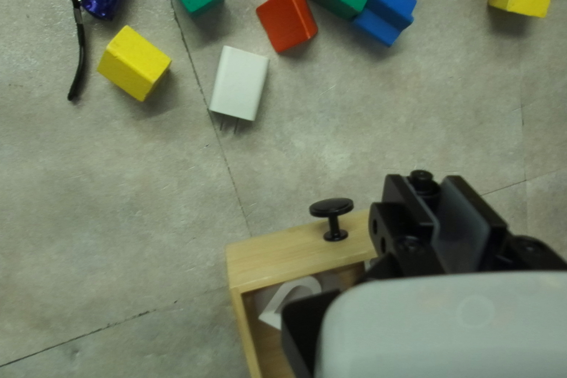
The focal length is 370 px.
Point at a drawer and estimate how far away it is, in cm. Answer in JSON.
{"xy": [293, 252], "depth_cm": 25.4}
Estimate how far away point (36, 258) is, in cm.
34.4
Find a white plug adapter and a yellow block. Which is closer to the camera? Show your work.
White plug adapter: at (239, 84), depth ≈ 30.5 cm
Yellow block: at (135, 63), depth ≈ 27.5 cm
Depths: 27.5 < 30.5
Closer to the camera: yellow block
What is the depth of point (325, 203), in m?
0.258
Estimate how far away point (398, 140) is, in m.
0.372
